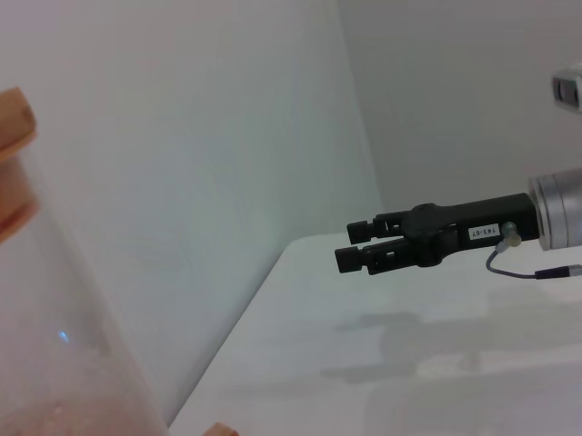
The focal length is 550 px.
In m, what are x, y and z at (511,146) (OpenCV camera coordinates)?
(0.287, -0.093, 0.705)

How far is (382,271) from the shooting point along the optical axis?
283mm

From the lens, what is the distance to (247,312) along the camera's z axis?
1.541ft

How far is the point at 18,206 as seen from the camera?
0.979 ft

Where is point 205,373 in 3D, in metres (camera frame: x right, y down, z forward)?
(-0.058, 0.113, 0.411)

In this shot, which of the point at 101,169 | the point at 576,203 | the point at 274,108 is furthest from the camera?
the point at 274,108

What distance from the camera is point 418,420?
1.020 feet

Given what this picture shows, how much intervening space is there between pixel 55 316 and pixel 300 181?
0.367 metres

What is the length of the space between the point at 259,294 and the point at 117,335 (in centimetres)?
16.0

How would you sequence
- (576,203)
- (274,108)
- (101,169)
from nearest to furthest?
(576,203) → (101,169) → (274,108)

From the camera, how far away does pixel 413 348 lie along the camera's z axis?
36.6cm

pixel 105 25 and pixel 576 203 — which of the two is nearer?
pixel 576 203

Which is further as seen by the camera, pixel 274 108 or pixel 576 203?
pixel 274 108

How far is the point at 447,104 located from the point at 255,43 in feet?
0.929

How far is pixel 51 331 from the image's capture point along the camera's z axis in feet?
1.009

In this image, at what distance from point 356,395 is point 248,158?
10.42 inches

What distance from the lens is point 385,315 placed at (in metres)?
0.407

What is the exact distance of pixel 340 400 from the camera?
0.343 metres

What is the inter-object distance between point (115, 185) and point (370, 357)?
8.02 inches

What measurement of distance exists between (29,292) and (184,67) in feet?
0.749

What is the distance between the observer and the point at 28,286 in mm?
299

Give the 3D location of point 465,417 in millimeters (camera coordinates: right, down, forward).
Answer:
(98, 107, 303)
